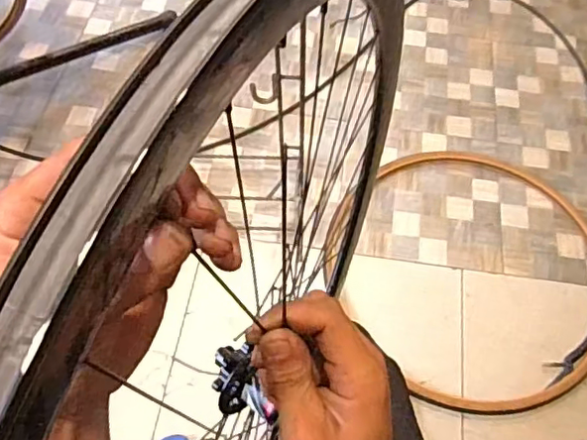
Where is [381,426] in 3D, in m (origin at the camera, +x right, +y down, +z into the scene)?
(0.048, 0.114, 0.319)

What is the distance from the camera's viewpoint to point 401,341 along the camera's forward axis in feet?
4.134

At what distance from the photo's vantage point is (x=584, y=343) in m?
1.227

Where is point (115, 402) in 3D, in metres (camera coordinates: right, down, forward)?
(-0.332, 0.342, 1.106)

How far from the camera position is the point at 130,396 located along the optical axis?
1140mm

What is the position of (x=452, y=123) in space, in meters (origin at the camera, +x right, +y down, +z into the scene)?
(0.427, -0.259, 1.549)

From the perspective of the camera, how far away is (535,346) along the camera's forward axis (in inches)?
47.71

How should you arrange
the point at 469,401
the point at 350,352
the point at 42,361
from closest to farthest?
the point at 42,361, the point at 350,352, the point at 469,401

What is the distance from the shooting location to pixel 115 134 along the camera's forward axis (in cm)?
18.2

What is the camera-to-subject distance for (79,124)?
1526 mm

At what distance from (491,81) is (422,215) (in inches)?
20.31

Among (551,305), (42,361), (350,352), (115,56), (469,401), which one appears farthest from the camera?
(115,56)

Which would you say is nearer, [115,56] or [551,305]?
[551,305]

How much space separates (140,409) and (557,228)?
1044 millimetres

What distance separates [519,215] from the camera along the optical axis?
56.06 inches

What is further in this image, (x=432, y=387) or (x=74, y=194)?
(x=432, y=387)

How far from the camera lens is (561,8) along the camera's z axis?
184.8 cm

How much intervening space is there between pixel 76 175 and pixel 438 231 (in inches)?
50.47

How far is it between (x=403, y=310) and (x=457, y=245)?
216mm

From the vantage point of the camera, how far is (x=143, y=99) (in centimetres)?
18.9

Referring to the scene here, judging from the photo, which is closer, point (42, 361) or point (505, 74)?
point (42, 361)

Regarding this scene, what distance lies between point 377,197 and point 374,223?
0.253ft

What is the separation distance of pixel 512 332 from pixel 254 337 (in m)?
1.061
